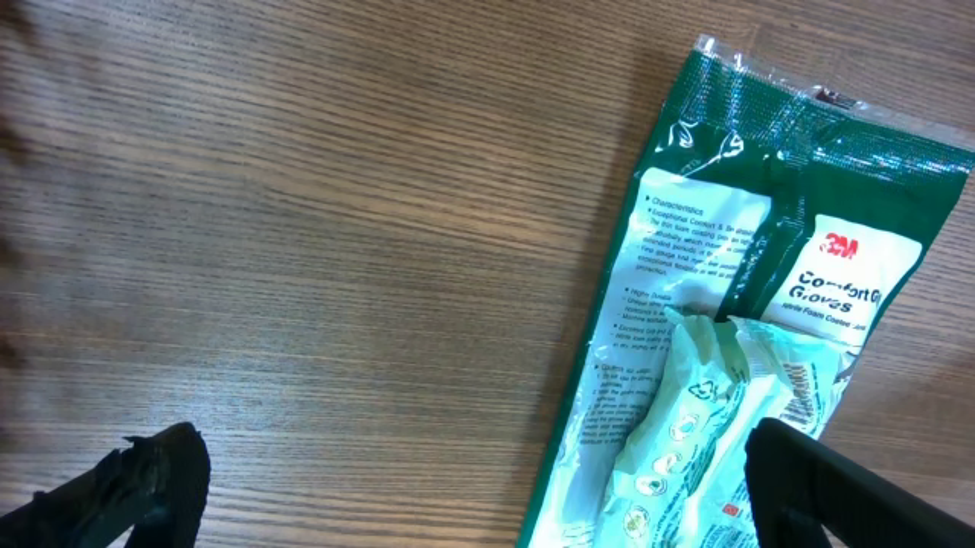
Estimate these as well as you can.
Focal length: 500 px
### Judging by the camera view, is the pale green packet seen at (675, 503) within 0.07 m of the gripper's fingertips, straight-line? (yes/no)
No.

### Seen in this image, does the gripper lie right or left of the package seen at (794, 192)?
left

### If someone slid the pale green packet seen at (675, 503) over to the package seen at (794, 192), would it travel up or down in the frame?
up

